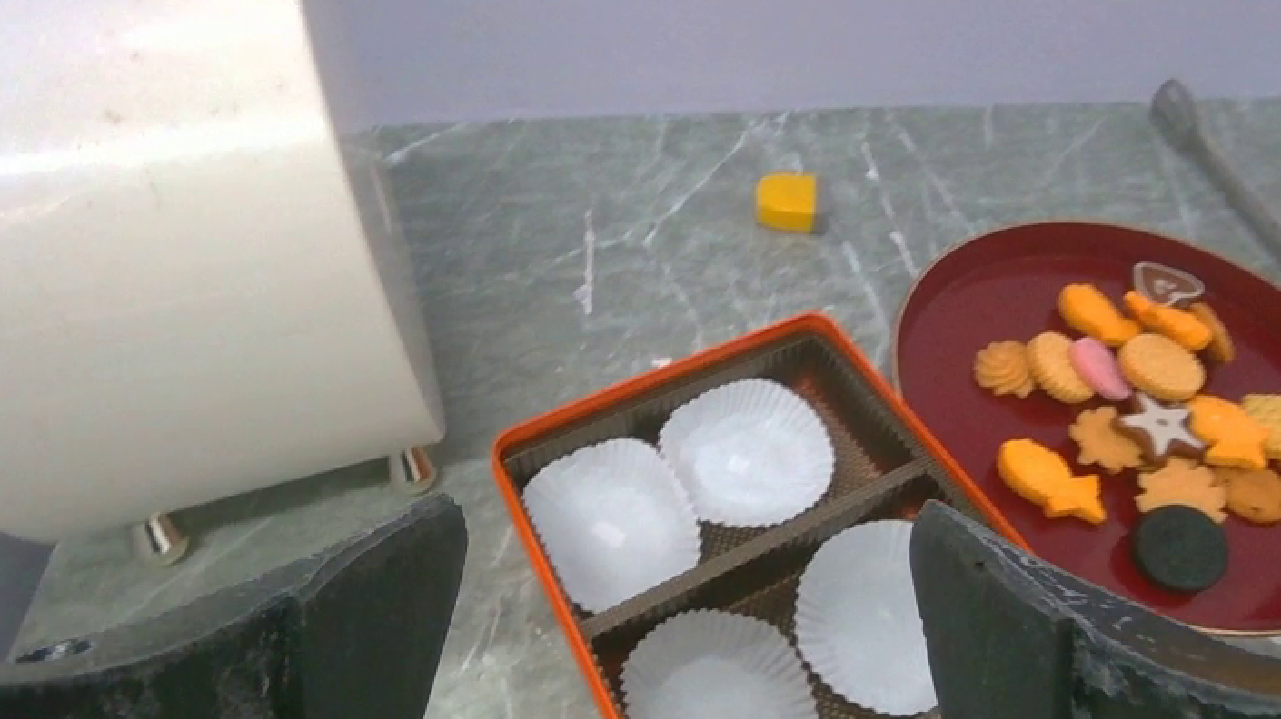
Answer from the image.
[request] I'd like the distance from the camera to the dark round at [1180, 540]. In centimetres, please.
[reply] 40.2 cm
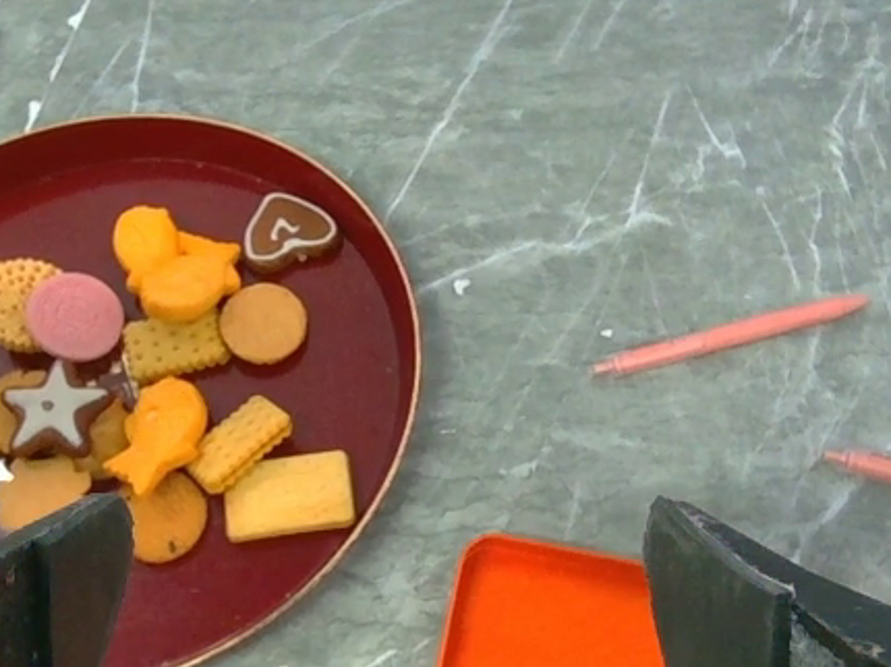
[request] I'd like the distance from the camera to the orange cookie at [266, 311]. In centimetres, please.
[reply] 43.4 cm
